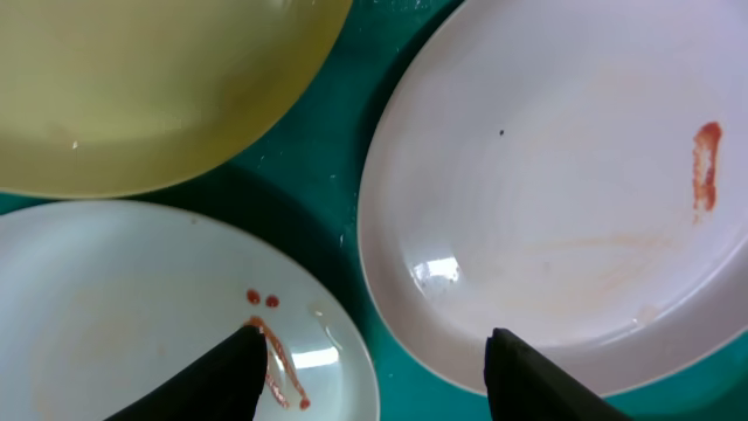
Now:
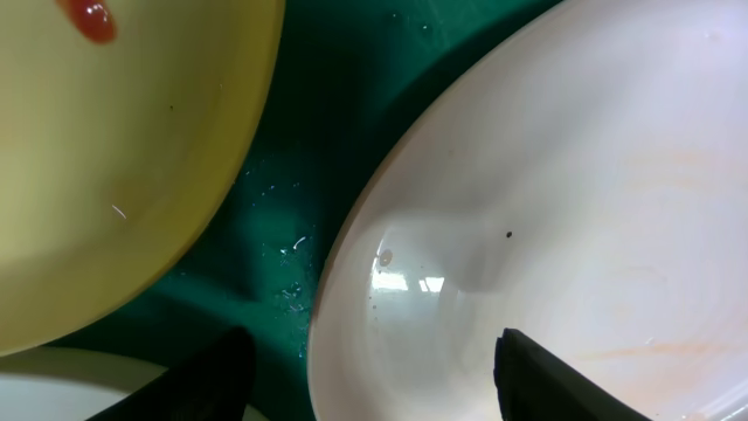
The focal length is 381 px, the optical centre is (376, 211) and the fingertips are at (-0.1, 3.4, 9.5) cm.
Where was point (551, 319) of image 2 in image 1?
[530, 211]
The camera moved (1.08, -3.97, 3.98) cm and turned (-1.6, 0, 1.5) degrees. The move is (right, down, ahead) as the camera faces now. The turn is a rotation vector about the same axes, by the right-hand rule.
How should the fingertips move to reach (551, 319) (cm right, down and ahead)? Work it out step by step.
Same point in image 1: (530, 211)
Lens distortion: small
Without the rotation = (530, 211) rotated by (1.6, 0, -1.5) degrees = (530, 196)
Disparity in y = 196 − 319 = -123 px
Pixels from centre = 196 − 211 = -15 px
Depth = (focal length × move down − pixels from centre × move ahead) ÷ disparity = (381 × (-3.97) − (-15) × 3.98) ÷ (-123) = (-1512.57 − (-59.7)) ÷ (-123) = -1452.87 ÷ (-123) = 11.8 cm
Right of the camera = (x − centre x) × depth ÷ focal length = (551 − 376) × 11.8 ÷ 381 = 5.4 cm
Down from the camera = (y − centre y) × depth ÷ focal length = (319 − 211) × 11.8 ÷ 381 = 3.3 cm
From the fingertips = (right, down, depth) − fingertips = (5.4, 3.3, 11.8) − (-0.1, 3.4, 9.5) = (5.5, -0.1, 2.3) cm
Would the fingertips close on that exact spot? no
